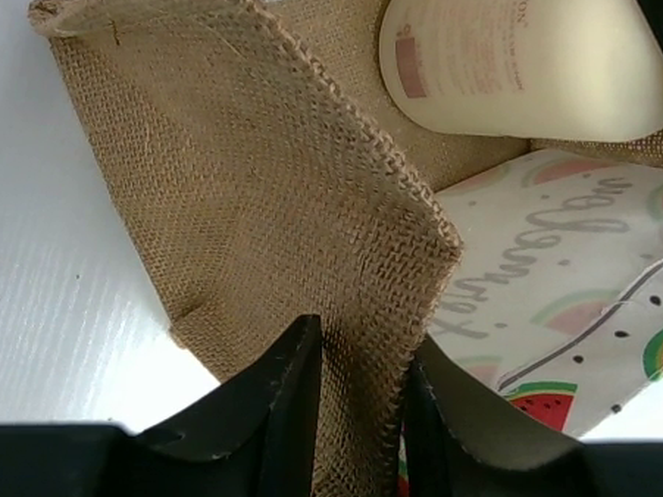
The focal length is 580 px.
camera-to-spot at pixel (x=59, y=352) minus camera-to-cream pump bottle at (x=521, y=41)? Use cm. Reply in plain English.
Depth difference is 3.0 cm.
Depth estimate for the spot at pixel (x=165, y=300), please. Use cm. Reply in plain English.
22.8 cm.
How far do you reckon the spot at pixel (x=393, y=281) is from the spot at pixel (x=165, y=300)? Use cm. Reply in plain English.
13.8 cm or so.
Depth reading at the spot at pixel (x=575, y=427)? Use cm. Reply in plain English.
I'd say 15.6 cm.
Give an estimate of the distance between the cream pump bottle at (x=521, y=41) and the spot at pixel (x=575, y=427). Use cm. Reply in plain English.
Looks like 12.3 cm.
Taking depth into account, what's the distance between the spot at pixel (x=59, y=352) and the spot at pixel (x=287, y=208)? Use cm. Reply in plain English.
Straight line: 12.6 cm.
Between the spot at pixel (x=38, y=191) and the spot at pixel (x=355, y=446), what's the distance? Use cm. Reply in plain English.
Straight line: 14.9 cm.
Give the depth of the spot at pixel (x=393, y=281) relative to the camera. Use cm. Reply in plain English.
It's 11.5 cm away.
